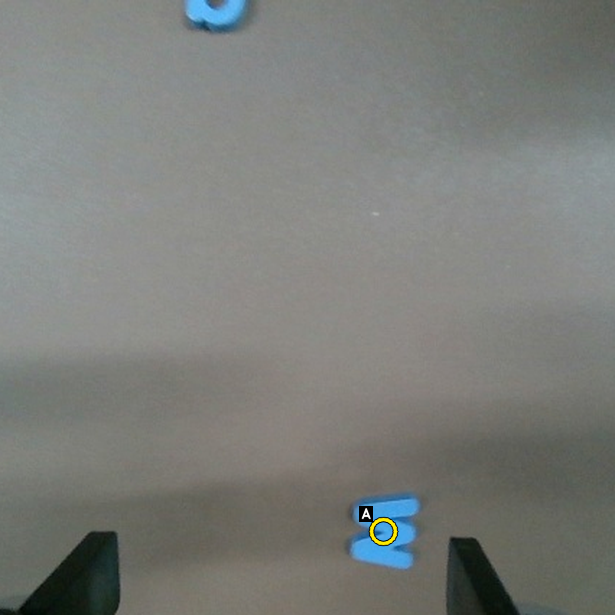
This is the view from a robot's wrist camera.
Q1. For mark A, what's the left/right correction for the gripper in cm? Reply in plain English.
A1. Relative to the jaws, the side-to-side position of mark A is 4.2 centimetres to the right.

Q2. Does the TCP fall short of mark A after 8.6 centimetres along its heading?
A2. yes

